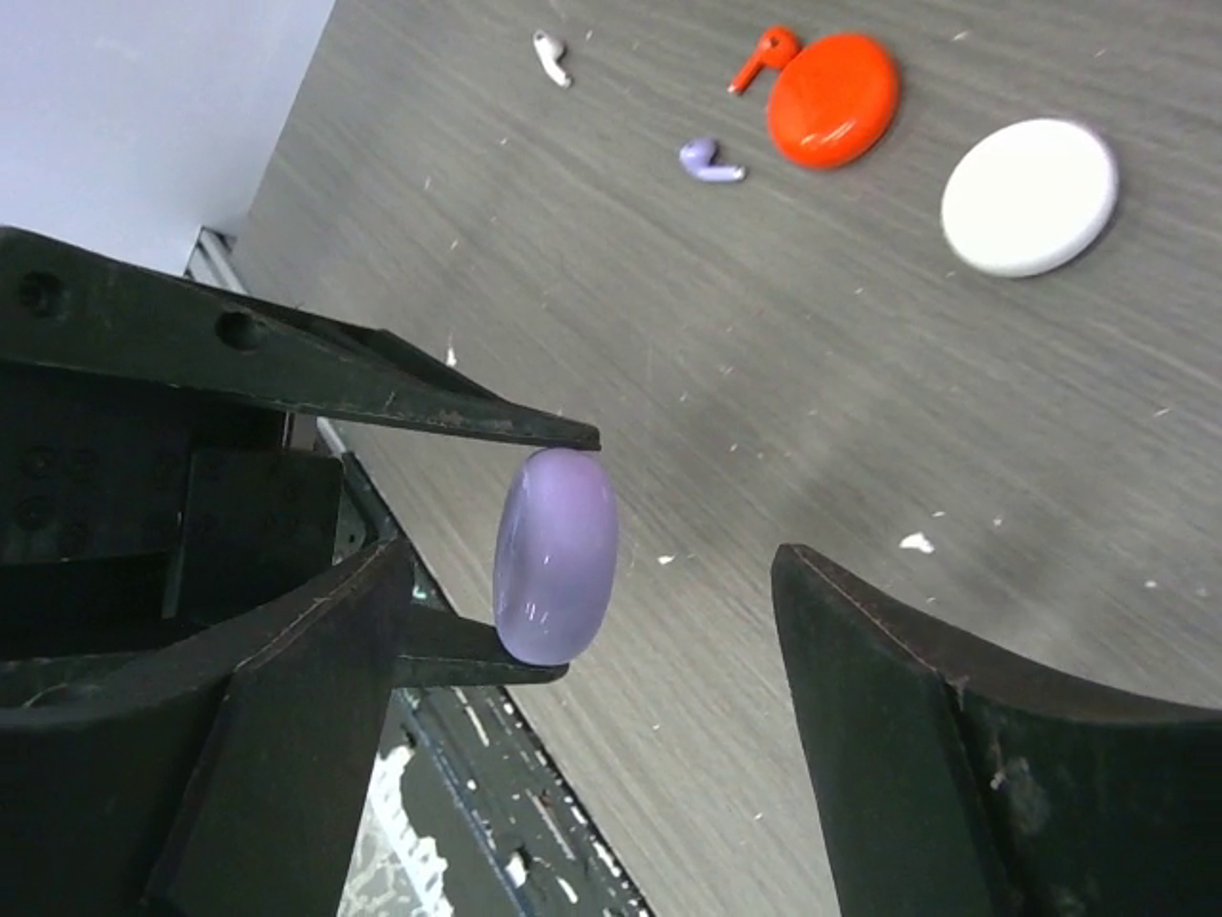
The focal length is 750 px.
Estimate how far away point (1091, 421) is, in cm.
23.2
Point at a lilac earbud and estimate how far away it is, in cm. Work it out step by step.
Position in the image: (697, 153)
Edges: (688, 142), (728, 182)
Span in the image = √((728 − 688)² + (182 − 142)²) = 57 px
Actual span ≈ 2.6 cm
Depth = focal length × actual span / span in the image = 750 × 2.6 / 57 = 34.2 cm
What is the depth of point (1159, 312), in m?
0.224
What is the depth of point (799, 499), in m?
0.292
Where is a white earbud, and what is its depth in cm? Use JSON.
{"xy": [548, 48], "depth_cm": 39.6}
